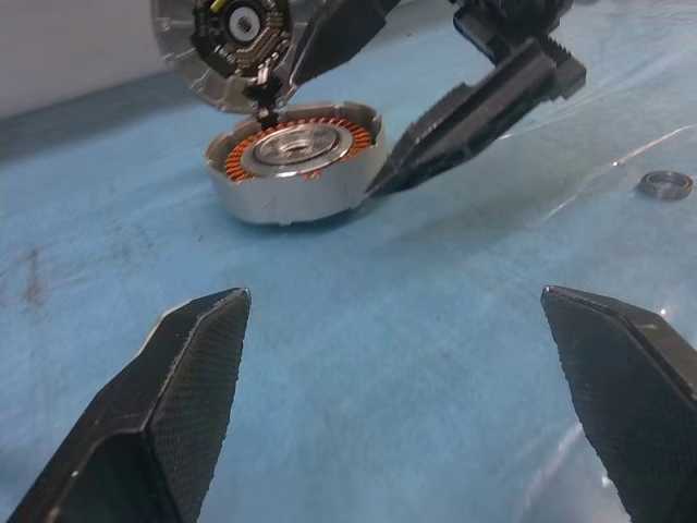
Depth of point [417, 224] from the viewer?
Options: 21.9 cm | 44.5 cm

21.9 cm

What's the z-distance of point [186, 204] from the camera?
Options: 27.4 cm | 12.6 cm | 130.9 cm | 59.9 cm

27.4 cm

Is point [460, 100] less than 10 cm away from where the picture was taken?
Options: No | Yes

No

